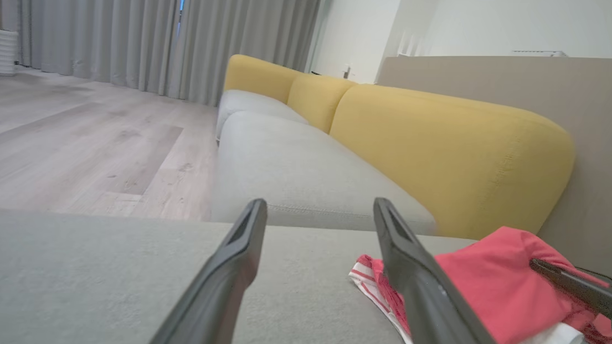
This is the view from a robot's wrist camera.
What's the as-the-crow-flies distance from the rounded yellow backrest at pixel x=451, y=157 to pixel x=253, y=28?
Roughly 3.16m.
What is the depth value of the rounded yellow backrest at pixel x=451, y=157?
It's 0.78m away.
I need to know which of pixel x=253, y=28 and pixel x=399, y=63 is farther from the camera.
Pixel x=253, y=28 lies farther out.
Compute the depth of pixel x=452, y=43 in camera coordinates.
About 1.60m.
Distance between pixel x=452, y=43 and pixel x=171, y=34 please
It's about 2.89m.
